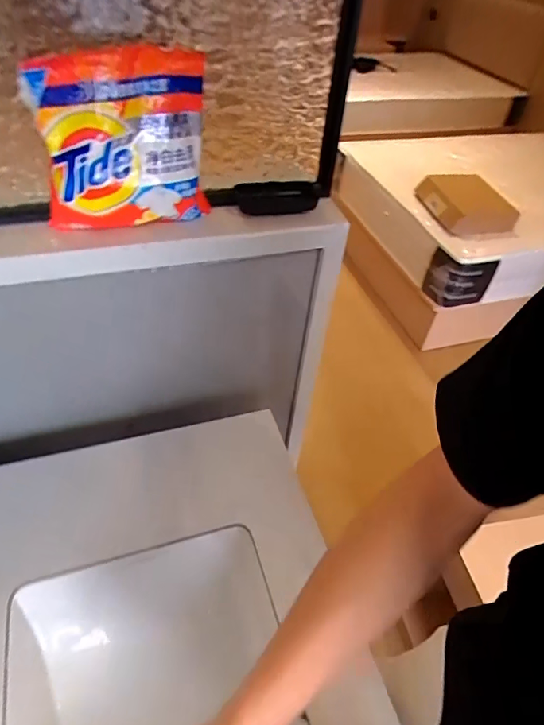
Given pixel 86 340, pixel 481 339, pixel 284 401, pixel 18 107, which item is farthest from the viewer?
pixel 481 339

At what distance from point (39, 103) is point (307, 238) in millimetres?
332

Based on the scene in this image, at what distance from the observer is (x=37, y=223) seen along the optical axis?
0.554 metres

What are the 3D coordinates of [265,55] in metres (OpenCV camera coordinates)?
(-0.007, -0.306, 0.463)

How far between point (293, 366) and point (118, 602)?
459mm

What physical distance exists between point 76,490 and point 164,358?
241 mm

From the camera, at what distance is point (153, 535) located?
1.996 feet

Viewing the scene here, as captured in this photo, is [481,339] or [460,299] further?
[481,339]

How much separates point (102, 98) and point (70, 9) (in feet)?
0.256

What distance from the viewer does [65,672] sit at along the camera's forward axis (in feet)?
1.824

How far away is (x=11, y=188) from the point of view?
536 millimetres

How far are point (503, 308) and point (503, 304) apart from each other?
20 mm

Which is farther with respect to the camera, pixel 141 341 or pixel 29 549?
pixel 141 341

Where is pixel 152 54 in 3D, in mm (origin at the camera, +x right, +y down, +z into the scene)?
(-121, -311, 469)

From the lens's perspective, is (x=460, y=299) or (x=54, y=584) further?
(x=460, y=299)

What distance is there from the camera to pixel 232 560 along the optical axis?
626 mm

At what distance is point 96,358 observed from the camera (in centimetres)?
70.6

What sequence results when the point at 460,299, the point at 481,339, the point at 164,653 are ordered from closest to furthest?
the point at 164,653 < the point at 460,299 < the point at 481,339

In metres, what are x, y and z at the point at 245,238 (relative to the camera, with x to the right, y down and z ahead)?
(-0.034, -0.157, 0.592)

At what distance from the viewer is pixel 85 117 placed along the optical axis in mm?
461

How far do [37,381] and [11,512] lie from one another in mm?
215

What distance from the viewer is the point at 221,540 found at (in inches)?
24.65

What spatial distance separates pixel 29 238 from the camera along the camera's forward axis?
56.7cm
